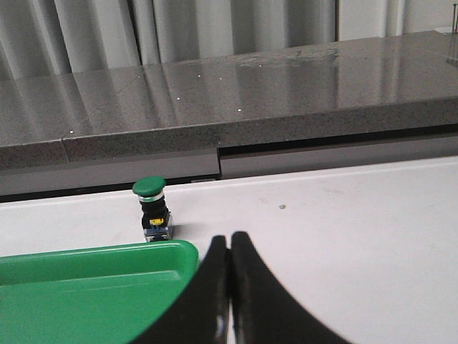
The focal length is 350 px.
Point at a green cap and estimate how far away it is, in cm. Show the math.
Pixel: (152, 185)
Opposite edges: (133, 186), (164, 186)
Apparent size = 164 - 133 = 31 px
True size ~ 3.6 cm
Depth = focal length * true size / apparent size = 350 * 3.6 / 31 = 40.6 cm
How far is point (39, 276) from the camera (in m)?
0.39
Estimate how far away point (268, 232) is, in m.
0.43
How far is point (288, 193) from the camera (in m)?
0.50
